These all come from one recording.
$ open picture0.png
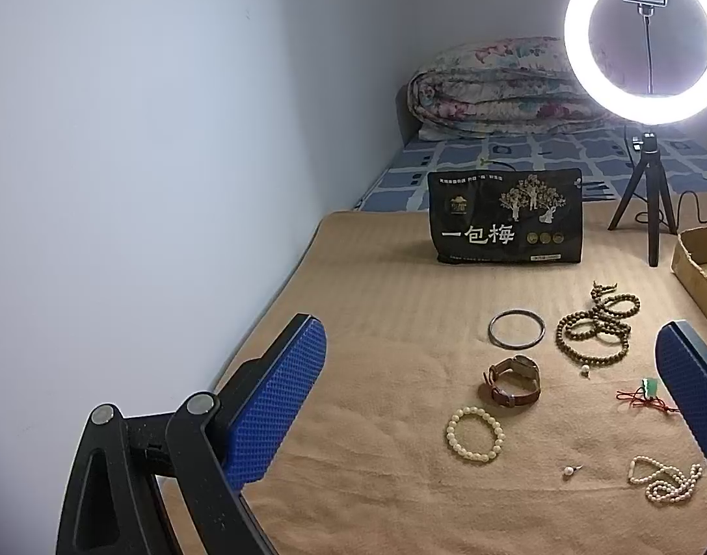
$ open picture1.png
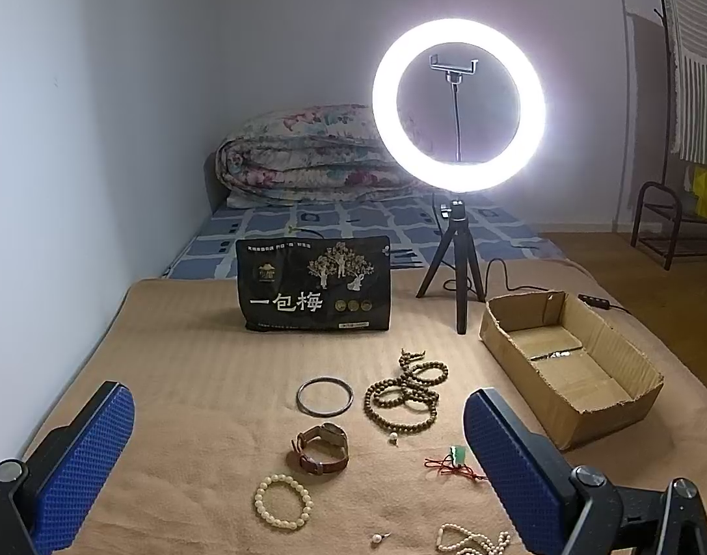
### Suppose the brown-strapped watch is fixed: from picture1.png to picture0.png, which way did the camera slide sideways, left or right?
Left

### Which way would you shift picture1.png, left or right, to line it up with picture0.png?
Right

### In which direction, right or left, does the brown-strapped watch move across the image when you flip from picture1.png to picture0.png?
Right

